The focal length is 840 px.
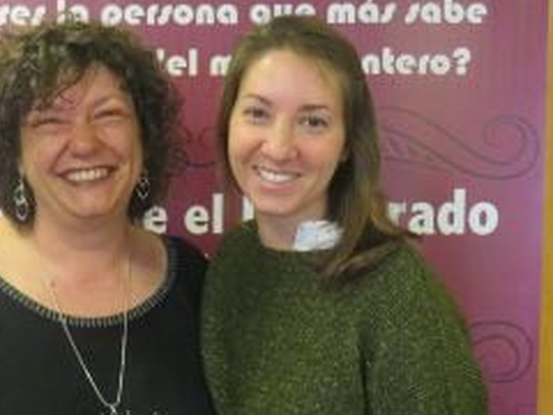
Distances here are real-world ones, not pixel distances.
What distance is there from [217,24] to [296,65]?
0.65 m

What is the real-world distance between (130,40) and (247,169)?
0.93 feet

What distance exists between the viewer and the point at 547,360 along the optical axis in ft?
6.78

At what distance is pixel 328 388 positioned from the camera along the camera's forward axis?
113 centimetres

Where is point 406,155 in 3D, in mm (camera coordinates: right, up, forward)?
(268, 112, 1843)

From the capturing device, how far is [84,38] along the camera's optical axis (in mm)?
1204

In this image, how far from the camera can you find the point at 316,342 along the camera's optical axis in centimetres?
115

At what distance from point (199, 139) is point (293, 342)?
74 cm

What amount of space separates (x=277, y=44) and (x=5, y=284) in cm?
53

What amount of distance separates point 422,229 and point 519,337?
11.9 inches

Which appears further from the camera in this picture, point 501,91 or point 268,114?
point 501,91

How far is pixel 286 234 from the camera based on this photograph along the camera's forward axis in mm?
1240

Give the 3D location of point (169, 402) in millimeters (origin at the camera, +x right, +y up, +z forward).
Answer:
(-158, -283, 1227)

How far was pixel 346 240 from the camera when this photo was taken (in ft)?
3.89

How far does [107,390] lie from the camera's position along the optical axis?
47.5 inches

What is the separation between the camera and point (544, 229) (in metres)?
1.93

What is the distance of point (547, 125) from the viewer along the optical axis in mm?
1909

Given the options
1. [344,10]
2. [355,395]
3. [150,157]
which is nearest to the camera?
[355,395]

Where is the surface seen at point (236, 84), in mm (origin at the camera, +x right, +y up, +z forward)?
(-60, 179, 1216)

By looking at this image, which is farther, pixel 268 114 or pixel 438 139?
pixel 438 139

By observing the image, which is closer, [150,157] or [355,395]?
[355,395]

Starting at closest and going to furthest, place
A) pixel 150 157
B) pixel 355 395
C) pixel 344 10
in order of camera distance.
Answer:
pixel 355 395 → pixel 150 157 → pixel 344 10

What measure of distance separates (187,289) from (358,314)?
311 millimetres
